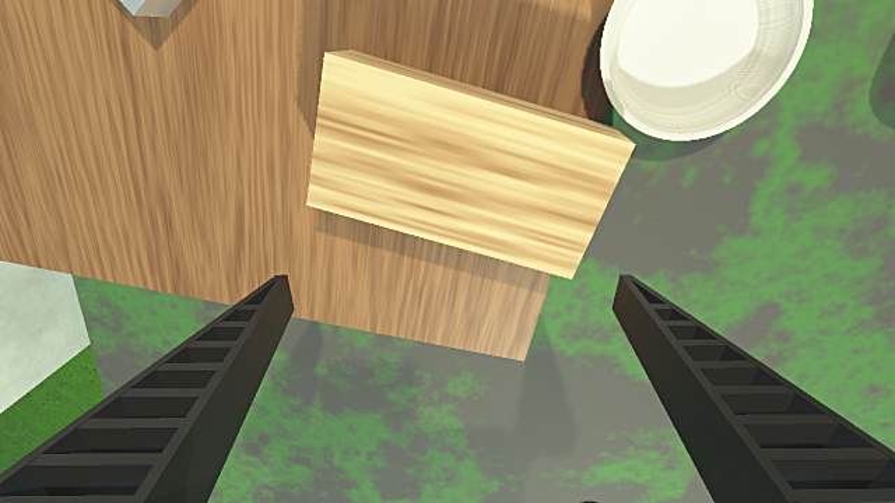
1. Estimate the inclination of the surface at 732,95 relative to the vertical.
around 32 degrees
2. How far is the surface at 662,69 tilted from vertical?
around 90 degrees
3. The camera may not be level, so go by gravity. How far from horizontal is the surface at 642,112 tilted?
around 61 degrees
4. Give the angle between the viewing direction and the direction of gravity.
around 27 degrees
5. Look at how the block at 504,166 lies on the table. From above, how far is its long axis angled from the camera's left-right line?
around 15 degrees
